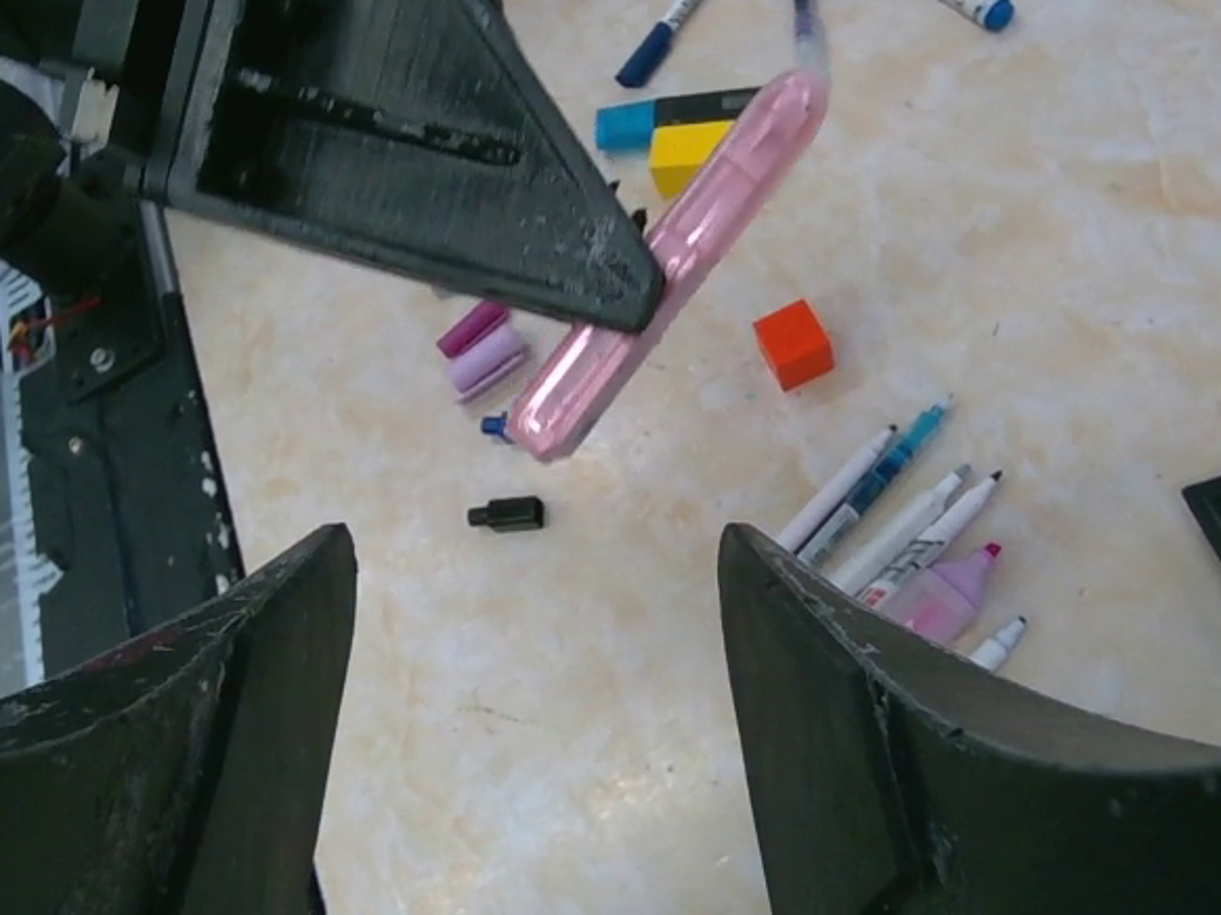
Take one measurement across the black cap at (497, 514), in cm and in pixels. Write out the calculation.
Actual span ~ 3.6 cm
Endpoints: (468, 514), (544, 514)
Apparent span = 544 - 468 = 76 px
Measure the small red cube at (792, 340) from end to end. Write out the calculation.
Actual span ~ 3.4 cm
Endpoints: (777, 309), (812, 380)
Apparent span = sqrt((812 - 777)**2 + (380 - 309)**2) = 79 px
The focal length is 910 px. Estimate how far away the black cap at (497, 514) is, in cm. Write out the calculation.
Depth = focal length * actual span / apparent span = 910 * 3.6 / 76 = 43.1 cm
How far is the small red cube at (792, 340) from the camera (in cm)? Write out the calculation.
Depth = focal length * actual span / apparent span = 910 * 3.4 / 79 = 39.2 cm
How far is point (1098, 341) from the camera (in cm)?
36.5
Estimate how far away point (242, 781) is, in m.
0.092
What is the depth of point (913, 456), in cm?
36.9
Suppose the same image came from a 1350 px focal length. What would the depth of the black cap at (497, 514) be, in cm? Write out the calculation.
Depth = focal length * actual span / apparent span = 1350 * 3.6 / 76 = 63.9 cm
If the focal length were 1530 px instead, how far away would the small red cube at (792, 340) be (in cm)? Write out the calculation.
Depth = focal length * actual span / apparent span = 1530 * 3.4 / 79 = 65.8 cm
